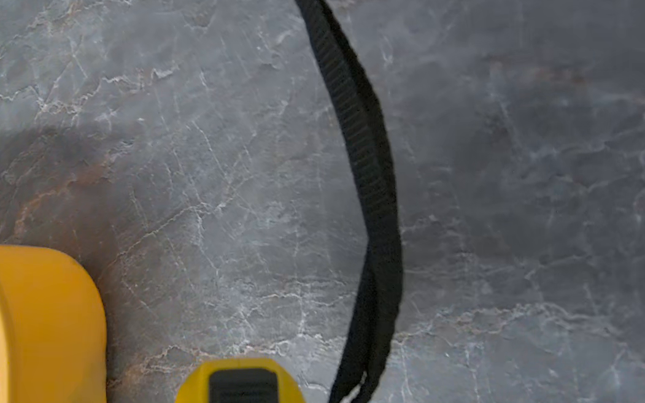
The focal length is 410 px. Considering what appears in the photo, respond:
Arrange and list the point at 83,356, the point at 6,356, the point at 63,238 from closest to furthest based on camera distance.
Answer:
the point at 6,356 → the point at 83,356 → the point at 63,238

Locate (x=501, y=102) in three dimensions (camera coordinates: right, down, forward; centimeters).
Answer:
(5.9, -3.1, 15.5)

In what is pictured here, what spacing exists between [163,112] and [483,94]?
0.449 ft

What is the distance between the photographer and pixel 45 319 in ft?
0.506

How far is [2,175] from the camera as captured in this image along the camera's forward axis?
22.5cm

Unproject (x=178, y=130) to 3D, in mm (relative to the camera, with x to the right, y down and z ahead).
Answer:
(-69, -32, 190)

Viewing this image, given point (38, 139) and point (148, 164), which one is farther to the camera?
point (38, 139)

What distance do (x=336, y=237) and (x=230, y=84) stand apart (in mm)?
80

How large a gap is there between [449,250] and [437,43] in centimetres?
7.0

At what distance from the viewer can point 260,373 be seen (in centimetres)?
7.7

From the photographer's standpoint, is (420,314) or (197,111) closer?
(420,314)

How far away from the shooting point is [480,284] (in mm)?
153

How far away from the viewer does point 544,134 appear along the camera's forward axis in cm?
15.1

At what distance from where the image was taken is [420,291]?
0.518 feet

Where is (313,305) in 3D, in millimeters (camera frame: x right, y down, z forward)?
(-4, 40, 168)

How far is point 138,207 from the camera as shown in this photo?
0.637 ft

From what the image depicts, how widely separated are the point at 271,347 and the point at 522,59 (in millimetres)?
135

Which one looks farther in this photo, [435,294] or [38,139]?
[38,139]

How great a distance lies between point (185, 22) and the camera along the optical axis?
0.193m

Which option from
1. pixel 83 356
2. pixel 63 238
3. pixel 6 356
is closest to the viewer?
pixel 6 356

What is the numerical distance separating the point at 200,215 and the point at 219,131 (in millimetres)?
37

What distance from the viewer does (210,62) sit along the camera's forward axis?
0.188m

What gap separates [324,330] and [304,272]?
23 mm
